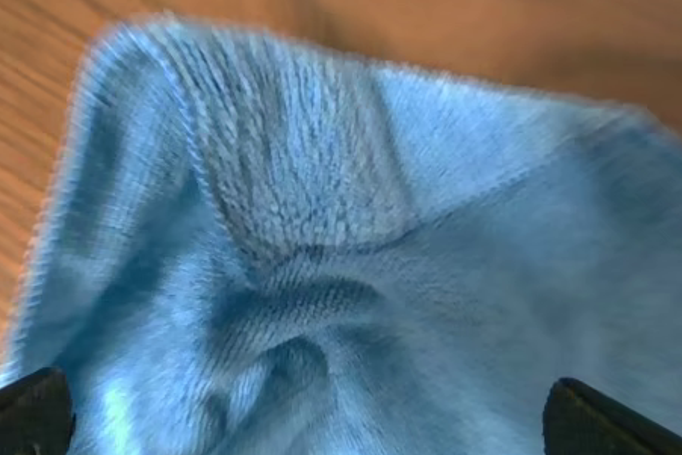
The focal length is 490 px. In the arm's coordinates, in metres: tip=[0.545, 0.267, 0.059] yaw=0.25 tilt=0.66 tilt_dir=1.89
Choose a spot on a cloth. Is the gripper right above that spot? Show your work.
Cloth: at (360, 242)
Where the gripper would land: (313, 387)
Error right in the image ≈ 0.016 m
Error up in the image ≈ 0.046 m
Image right, in the arm's axes = (cos(yaw), sin(yaw)) = (cos(0.25), sin(0.25)) = (0.969, 0.247)
Image up, in the arm's axes = (-sin(yaw), cos(yaw)) = (-0.247, 0.969)
Move = error right × image right + error up × image up = 0.016 × (0.969, 0.247) + 0.046 × (-0.247, 0.969) = (0.004, 0.049) m
New position = tip + move = (0.545, 0.267) + (0.004, 0.049) = (0.549, 0.316) m
Length of the move = √(0.004² + 0.049²) = 0.049 m
Lined up (within 0.02 m)? 0.049 ≥ 0.02, so no
